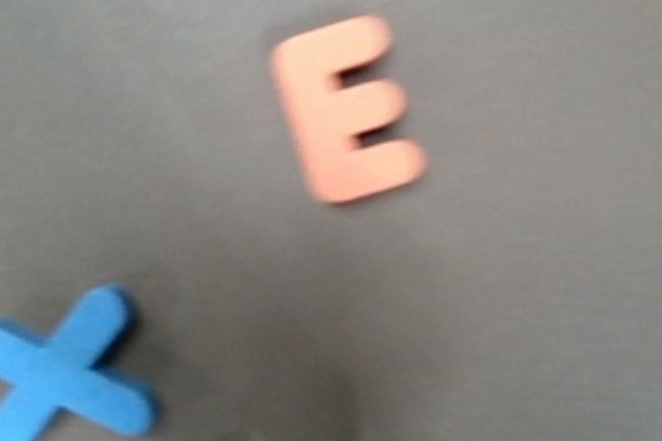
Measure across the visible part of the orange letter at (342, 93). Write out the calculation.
Actual size ~ 3.1 cm
Endpoints: (324, 28), (371, 193)
Apparent size = sqrt((371 - 324)**2 + (193 - 28)**2) = 172 px
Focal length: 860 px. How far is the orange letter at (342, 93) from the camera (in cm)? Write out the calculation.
Depth = focal length * actual size / apparent size = 860 * 3.1 / 172 = 15.5 cm
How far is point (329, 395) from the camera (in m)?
0.170
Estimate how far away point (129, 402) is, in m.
0.163
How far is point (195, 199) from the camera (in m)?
0.166
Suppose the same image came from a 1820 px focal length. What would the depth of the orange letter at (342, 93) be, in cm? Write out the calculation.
Depth = focal length * actual size / apparent size = 1820 * 3.1 / 172 = 32.8 cm
